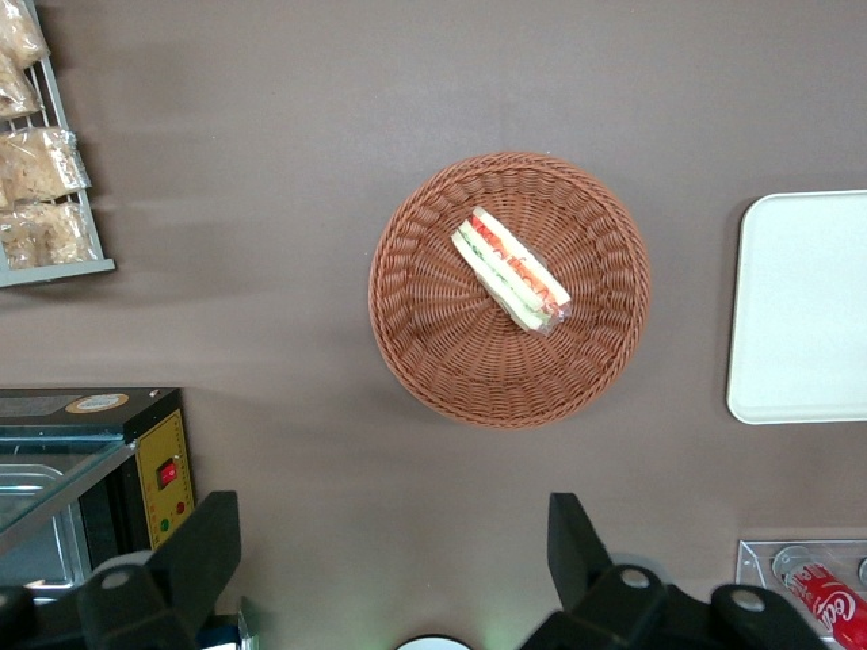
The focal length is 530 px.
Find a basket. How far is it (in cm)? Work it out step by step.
Position in the image: (421, 327)
Edge pixels: (369, 290), (649, 290)
Apparent size = 649 - 369 = 280 px
Actual size ~ 29.0 cm
Depth = focal length * actual size / apparent size = 530 * 29.0 / 280 = 54.9 cm
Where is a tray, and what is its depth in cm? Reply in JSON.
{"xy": [801, 305], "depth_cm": 59.3}
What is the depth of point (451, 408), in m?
0.581
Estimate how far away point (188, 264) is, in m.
0.610
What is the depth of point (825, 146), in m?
0.557
